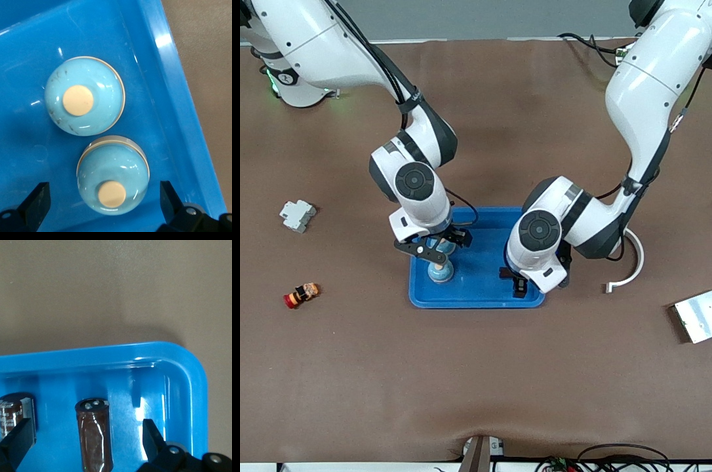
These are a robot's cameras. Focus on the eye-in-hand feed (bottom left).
Question: Which direction and how far sideways to align the fingertips with the electrolytic capacitor located at (96, 435), in millimeters?
Answer: right by 8 mm

